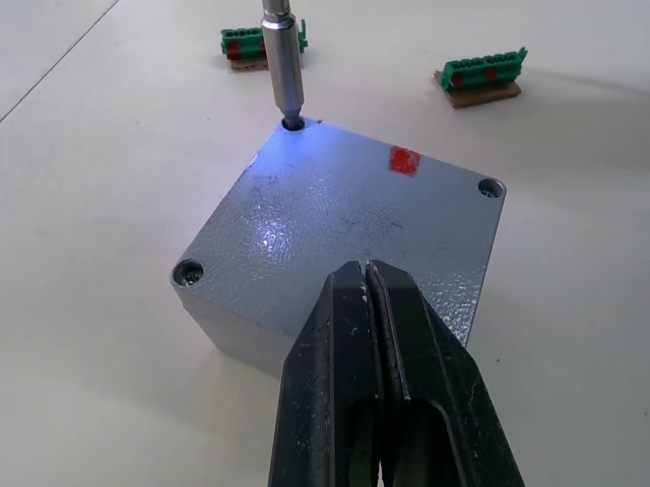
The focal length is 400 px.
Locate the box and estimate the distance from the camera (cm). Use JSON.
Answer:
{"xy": [335, 245], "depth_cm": 11.2}

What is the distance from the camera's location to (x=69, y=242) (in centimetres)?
18.2

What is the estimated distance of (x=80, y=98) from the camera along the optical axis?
0.23 metres

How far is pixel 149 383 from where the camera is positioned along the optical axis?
150 mm

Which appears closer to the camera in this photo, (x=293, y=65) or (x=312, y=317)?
(x=312, y=317)

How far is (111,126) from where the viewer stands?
0.22 meters

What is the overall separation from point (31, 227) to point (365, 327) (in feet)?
0.62

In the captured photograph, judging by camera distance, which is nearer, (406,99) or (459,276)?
(459,276)

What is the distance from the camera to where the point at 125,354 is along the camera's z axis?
15.5 cm

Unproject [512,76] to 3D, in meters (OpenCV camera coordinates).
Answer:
(0.108, -0.097, 0.229)

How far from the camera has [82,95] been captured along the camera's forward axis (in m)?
0.23

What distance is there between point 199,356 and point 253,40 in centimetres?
17.9

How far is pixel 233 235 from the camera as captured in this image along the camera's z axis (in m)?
0.11

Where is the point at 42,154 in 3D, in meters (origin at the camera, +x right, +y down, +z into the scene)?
(-0.151, -0.047, 0.209)

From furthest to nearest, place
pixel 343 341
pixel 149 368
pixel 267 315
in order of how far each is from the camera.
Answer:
pixel 149 368, pixel 267 315, pixel 343 341

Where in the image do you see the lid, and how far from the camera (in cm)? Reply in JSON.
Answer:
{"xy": [346, 218], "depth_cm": 11.7}

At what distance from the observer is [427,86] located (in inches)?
9.65

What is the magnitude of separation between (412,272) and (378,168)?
0.124 ft

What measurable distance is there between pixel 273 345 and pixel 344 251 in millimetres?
33
